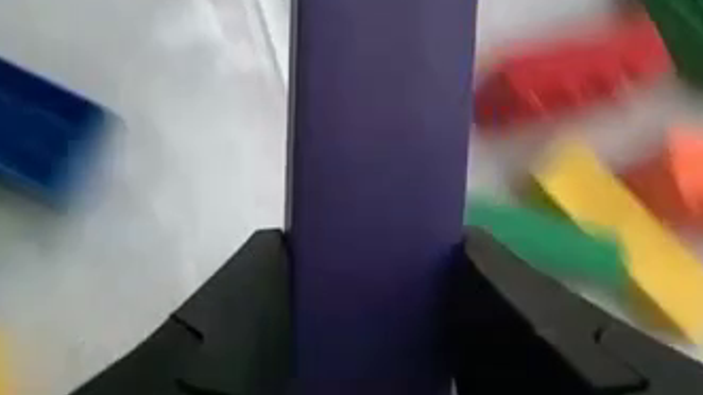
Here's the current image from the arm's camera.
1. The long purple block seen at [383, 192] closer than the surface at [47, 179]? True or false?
true
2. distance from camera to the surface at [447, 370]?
101 millimeters
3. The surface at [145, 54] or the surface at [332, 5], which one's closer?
the surface at [332, 5]
